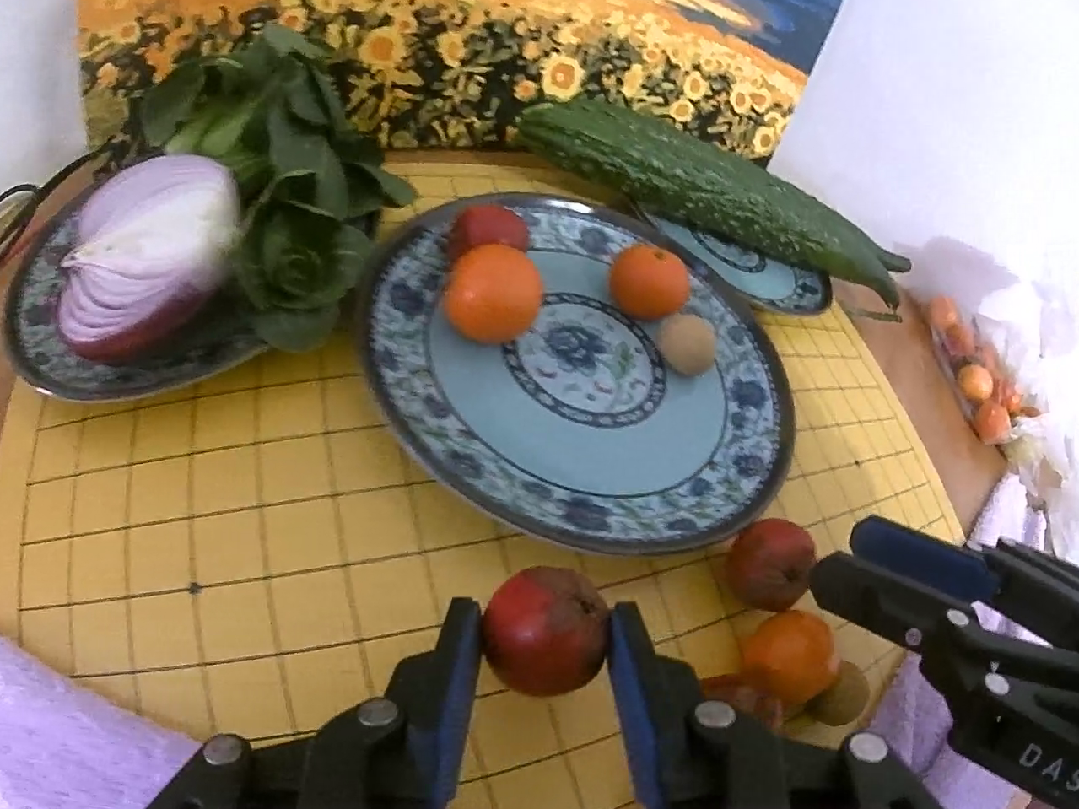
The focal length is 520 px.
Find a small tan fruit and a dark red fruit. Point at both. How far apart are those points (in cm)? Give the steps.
Small tan fruit: pixel (687, 344), depth ≈ 19.1 cm
Dark red fruit: pixel (547, 640), depth ≈ 10.6 cm
Gap across the image ≈ 10.4 cm
Depth gap = 19.1 − 10.6 = 8.5 cm
Distance = √(gap across the image² + depth gap²) = √(10.4² + 8.5²) = 13.4 cm
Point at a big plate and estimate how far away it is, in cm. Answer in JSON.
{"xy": [763, 412], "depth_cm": 20.0}
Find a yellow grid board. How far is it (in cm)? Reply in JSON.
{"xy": [221, 514], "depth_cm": 13.5}
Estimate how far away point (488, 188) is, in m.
0.243
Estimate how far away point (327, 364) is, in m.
0.168
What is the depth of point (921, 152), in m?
0.287
